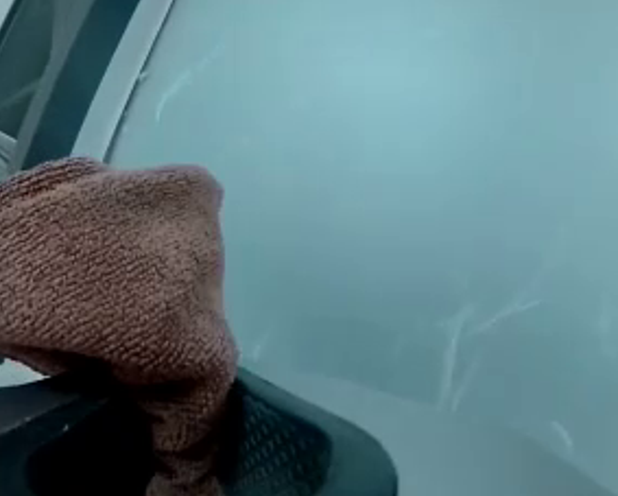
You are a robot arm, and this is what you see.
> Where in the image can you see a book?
I don't see a book.
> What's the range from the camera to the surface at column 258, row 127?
30.8 centimetres
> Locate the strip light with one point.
There isn't a strip light in this view.
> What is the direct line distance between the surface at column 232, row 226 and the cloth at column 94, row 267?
24.4 centimetres
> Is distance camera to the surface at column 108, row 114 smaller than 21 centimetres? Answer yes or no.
No
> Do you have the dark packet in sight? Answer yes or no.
No
